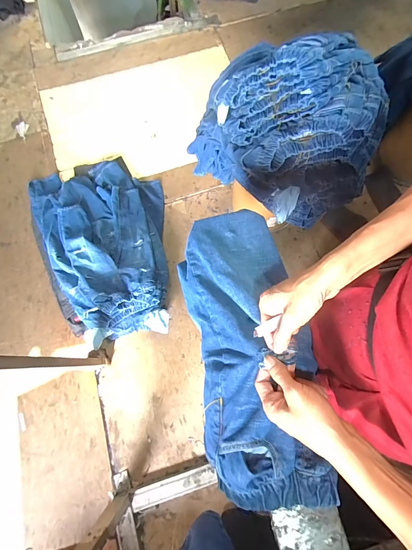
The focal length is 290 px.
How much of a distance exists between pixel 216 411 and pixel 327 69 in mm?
785

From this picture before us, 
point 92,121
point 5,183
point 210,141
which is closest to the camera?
point 210,141

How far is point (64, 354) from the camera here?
1380 mm

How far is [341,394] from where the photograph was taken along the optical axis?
1.290ft

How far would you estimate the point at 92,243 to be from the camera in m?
1.312

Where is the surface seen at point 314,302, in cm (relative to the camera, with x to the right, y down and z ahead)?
(13.6, 3.5, 36.6)

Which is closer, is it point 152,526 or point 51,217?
point 152,526

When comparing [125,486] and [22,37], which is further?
[22,37]

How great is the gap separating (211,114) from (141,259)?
2.179 ft

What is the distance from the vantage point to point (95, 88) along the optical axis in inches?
71.74

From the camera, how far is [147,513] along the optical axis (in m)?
1.148

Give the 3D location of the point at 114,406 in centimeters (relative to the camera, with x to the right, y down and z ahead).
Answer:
(-40.9, 58.8, 130.7)

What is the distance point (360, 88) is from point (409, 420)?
762 millimetres

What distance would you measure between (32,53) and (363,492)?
8.824 ft

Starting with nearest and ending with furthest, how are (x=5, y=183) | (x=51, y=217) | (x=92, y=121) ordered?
(x=51, y=217), (x=5, y=183), (x=92, y=121)

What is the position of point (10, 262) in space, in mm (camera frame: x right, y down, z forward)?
(-1015, -64, 1517)

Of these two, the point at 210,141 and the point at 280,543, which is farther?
the point at 210,141

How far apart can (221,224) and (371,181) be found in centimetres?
157.9

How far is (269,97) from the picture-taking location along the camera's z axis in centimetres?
75.7

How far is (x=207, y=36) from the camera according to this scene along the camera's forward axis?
6.695 feet

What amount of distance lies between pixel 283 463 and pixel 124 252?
1121mm

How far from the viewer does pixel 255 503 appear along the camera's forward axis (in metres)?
0.430

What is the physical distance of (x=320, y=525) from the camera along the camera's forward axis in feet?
1.383
